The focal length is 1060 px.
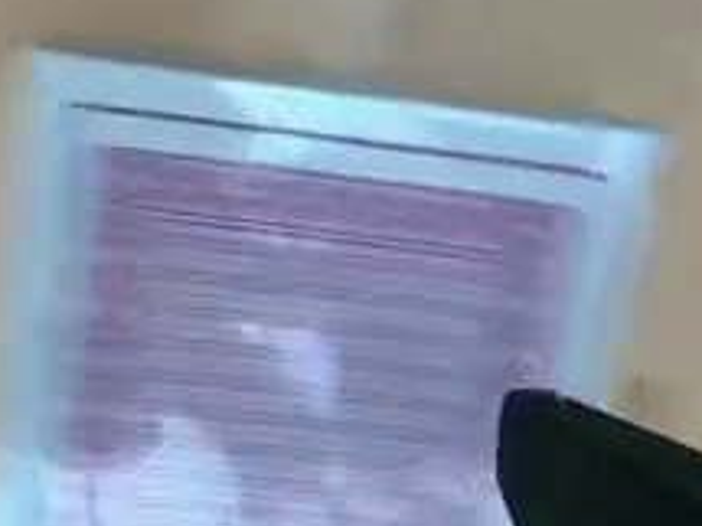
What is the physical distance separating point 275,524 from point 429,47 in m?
0.065

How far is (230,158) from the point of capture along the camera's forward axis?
0.425 feet

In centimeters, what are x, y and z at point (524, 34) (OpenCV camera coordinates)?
(2.0, -2.8, 13.6)

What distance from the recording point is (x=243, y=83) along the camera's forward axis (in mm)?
128

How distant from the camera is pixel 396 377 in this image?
0.143 metres

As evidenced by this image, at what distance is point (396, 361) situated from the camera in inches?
5.61

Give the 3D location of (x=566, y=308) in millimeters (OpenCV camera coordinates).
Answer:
(26, 6, 147)

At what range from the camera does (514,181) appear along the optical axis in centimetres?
14.0

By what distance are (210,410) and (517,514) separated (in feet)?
0.141

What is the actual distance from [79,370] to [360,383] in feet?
0.120

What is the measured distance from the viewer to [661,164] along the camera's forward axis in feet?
0.475

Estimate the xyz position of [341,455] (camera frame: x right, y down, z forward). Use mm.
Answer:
(-2, 26, 144)

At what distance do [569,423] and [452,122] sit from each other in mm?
46

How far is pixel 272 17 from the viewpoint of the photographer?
0.127 meters

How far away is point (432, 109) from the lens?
13.5 centimetres

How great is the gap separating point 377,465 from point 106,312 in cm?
4.2

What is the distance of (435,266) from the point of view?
140 mm

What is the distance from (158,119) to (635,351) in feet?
0.230
